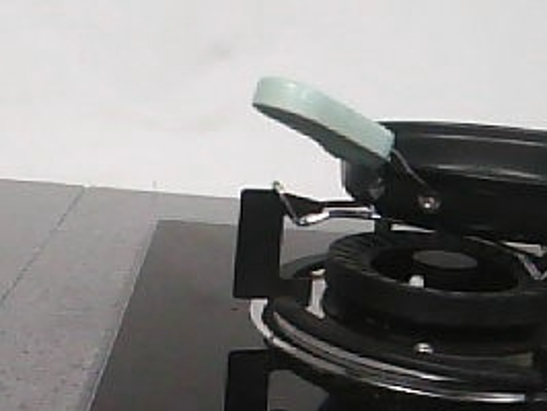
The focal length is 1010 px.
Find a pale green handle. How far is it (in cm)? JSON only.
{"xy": [348, 134], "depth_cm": 35.8}
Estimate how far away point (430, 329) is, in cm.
42.6
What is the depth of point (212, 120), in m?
0.715
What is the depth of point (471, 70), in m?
0.705
